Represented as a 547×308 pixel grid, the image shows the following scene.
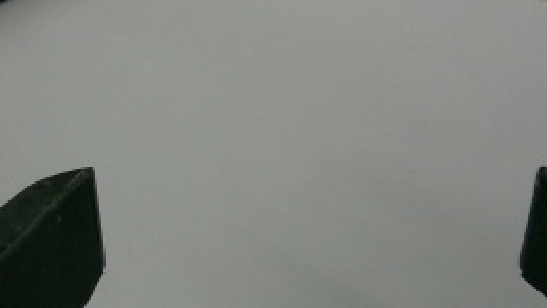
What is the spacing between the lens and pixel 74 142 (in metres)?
0.28

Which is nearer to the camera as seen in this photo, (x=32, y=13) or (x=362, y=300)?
(x=362, y=300)

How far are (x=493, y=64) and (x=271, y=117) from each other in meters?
0.15

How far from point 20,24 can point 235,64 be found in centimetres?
20.7

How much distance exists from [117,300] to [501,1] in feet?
1.14

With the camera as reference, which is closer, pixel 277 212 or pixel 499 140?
pixel 277 212

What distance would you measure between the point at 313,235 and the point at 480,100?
0.14 metres

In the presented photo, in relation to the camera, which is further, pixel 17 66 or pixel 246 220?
pixel 17 66

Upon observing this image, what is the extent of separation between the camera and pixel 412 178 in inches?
9.57

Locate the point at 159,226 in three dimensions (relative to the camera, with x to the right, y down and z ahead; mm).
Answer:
(-58, 37, 233)

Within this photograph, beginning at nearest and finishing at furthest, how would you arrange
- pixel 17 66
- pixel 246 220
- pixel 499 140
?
pixel 246 220
pixel 499 140
pixel 17 66

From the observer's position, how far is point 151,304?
203mm

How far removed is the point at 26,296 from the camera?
66mm

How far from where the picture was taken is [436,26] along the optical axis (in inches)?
13.47

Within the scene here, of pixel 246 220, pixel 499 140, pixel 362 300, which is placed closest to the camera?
pixel 362 300

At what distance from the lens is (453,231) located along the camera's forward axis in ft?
0.72

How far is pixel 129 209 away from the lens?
0.24 metres

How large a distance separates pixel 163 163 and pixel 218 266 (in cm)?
7.8

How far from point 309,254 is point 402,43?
187 mm

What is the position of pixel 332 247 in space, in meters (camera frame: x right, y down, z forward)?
(0.028, 0.045, 0.217)

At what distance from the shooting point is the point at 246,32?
1.165 feet

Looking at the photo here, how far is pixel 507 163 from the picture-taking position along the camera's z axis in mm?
246

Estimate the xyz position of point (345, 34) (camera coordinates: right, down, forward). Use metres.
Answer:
(0.053, -0.089, 0.343)
